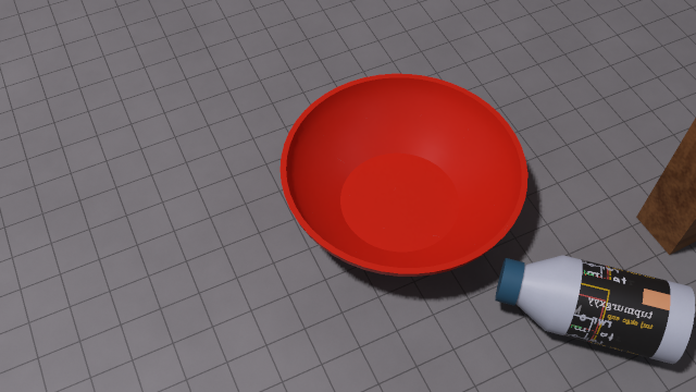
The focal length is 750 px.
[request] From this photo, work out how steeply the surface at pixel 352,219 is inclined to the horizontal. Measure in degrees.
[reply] ~1°
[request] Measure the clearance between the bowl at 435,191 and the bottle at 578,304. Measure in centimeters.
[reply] ~1 centimeter
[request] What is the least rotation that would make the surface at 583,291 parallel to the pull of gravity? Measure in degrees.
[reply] ~73°
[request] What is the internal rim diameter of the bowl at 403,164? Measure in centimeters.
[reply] ~17 centimeters
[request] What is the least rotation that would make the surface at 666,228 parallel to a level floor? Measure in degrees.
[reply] ~90°
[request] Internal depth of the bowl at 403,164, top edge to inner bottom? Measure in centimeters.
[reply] ~5 centimeters
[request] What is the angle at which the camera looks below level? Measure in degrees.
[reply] ~56°
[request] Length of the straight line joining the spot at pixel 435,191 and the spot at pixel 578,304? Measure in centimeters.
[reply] ~15 centimeters
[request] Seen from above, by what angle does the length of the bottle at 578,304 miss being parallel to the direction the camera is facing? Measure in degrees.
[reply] ~74°
